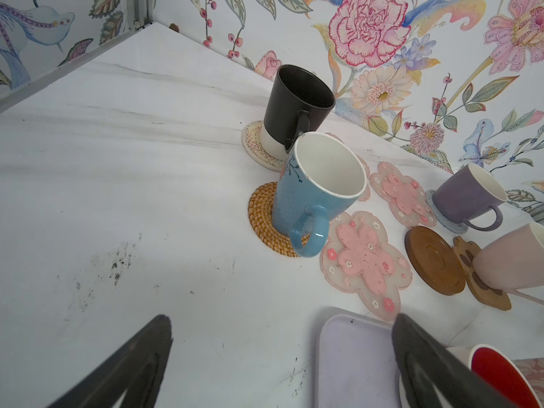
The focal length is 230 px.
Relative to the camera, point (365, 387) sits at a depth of 22.6 centimeters.
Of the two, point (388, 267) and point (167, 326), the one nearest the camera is point (167, 326).
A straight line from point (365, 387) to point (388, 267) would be 15.0 centimeters long.
